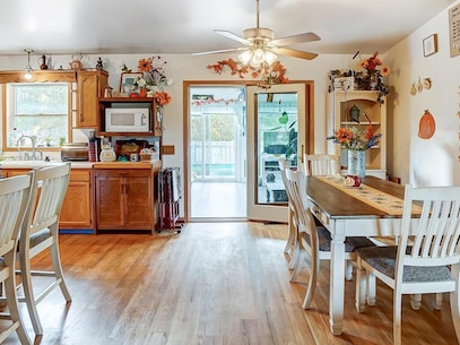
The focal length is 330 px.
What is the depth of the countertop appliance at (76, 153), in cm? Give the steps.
Edge pixels: (60, 151), (88, 151)
Physical size ≈ 36.3 cm
Size in pixels = 88 − 60 = 28 px
Depth = focal length × physical size ÷ size in pixels = 330 × 36.3 ÷ 28 = 427.8 cm
